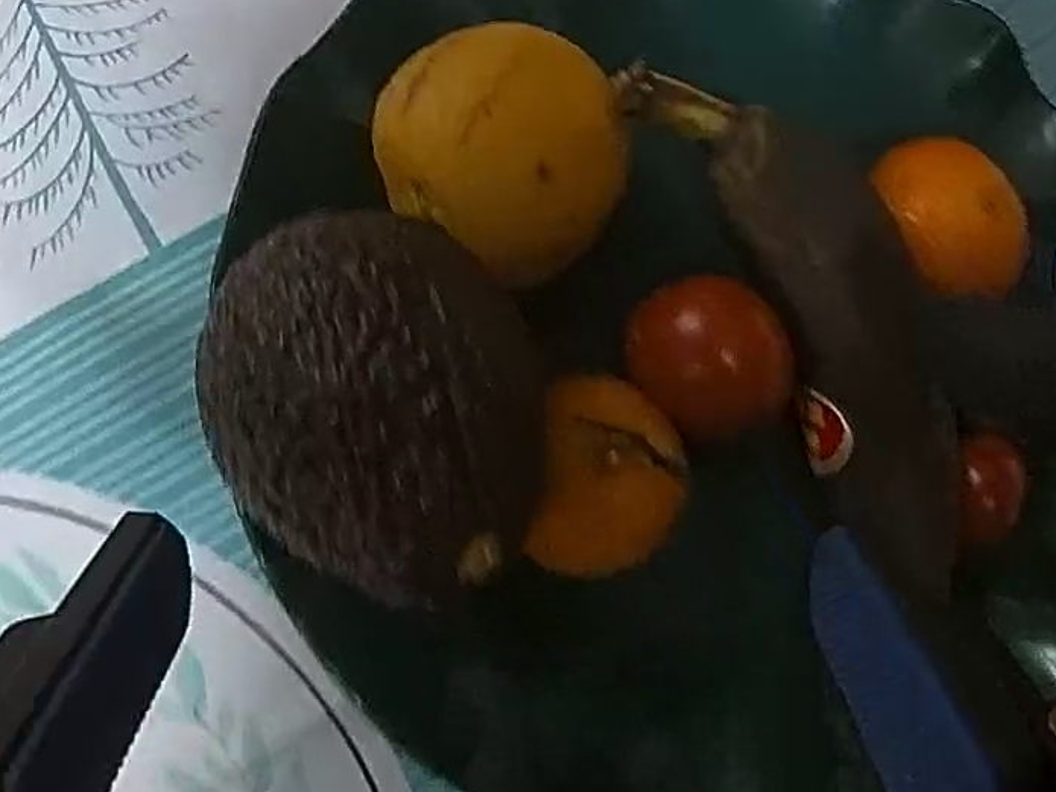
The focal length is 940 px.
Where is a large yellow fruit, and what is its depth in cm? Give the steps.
Position in the image: (499, 140)
Edge pixels: (398, 68), (610, 212)
Span in the image = √((610 - 398)² + (212 - 68)²) = 256 px
Actual span ≈ 5.1 cm
Distance = focal length × actual span / span in the image = 940 × 5.1 / 256 = 18.7 cm
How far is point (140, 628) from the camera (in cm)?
9.6
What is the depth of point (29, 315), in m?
0.20
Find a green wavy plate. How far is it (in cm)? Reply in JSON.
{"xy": [660, 716], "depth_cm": 18.0}
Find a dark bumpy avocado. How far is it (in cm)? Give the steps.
Position in the image: (363, 359)
Edge pixels: (369, 212), (369, 592)
Span in the image = 592 - 212 = 380 px
Actual span ≈ 6.2 cm
Distance = focal length × actual span / span in the image = 940 × 6.2 / 380 = 15.3 cm
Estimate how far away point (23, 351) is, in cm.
19.9
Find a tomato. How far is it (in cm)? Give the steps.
Position in the image: (702, 345)
Edge pixels: (651, 294), (776, 418)
Span in the image = √((776 - 651)² + (418 - 294)²) = 176 px
Actual span ≈ 3.7 cm
Distance = focal length × actual span / span in the image = 940 × 3.7 / 176 = 19.8 cm
